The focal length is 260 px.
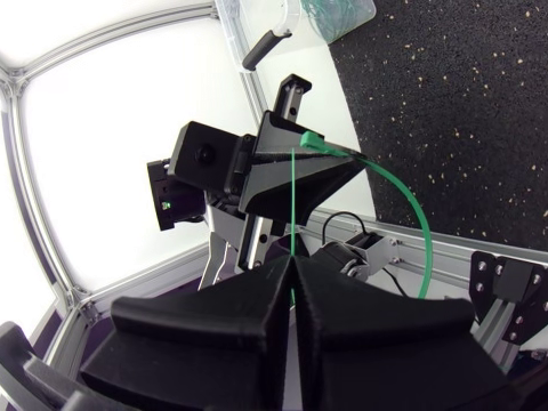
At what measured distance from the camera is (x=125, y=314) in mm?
38

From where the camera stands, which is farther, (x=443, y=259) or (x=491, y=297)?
(x=443, y=259)

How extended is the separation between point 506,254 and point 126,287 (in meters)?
0.844

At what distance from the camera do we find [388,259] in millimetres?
446

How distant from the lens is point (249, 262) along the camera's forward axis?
185 mm

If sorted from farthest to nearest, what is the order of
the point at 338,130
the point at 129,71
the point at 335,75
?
1. the point at 129,71
2. the point at 338,130
3. the point at 335,75

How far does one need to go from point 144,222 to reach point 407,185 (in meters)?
0.664

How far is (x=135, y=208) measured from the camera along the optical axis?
66.4 centimetres

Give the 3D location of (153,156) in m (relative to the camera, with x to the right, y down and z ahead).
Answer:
(-0.342, -0.132, 0.668)

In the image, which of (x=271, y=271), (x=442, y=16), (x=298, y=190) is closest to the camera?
(x=271, y=271)

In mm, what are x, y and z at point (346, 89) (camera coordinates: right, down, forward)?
(127, -206, 417)

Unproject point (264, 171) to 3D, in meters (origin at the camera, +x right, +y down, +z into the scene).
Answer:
(-0.006, -0.021, 0.158)

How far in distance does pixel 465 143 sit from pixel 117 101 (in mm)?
803

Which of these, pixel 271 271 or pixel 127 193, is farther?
pixel 127 193

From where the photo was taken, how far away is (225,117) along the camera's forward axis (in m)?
0.737

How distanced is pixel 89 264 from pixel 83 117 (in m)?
0.422

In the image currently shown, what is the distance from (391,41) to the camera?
290 mm

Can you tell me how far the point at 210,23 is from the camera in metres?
0.663

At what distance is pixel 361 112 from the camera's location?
1.350 feet

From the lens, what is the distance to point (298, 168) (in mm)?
136

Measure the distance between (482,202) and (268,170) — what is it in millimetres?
305

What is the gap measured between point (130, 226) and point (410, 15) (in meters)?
0.792

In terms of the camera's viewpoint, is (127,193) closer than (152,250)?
Yes
